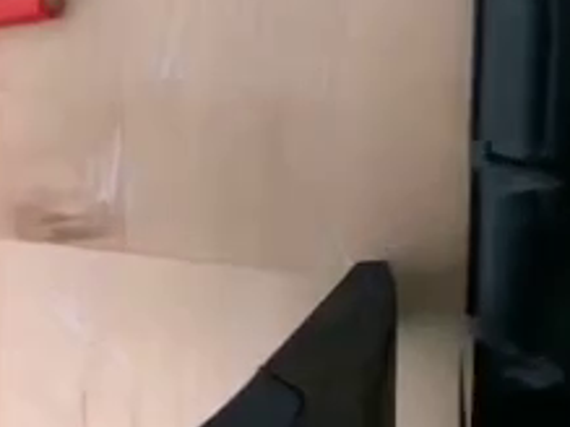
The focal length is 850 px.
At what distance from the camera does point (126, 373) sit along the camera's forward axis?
112 mm

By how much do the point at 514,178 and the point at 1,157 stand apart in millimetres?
62

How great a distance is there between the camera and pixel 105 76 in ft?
0.332

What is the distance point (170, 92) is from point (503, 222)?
4.2 centimetres

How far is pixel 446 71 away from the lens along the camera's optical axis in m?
0.095

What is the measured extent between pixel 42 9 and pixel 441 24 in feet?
0.150

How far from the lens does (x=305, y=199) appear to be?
0.333ft

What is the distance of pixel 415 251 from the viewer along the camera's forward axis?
10.1 centimetres

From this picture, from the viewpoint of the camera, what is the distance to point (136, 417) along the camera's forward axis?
114 millimetres

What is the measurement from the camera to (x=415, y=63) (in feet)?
0.312

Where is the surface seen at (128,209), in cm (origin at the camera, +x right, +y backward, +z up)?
(-1.9, -10.6, 0.1)

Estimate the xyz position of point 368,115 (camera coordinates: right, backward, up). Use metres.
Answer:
(0.010, -0.097, 0.011)

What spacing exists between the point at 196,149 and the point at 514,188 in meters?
0.038

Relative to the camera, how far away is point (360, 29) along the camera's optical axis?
95mm

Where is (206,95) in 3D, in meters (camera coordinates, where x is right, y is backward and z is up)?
(-0.009, -0.100, 0.014)

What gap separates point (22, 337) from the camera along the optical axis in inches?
4.46

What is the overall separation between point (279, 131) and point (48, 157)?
29 millimetres
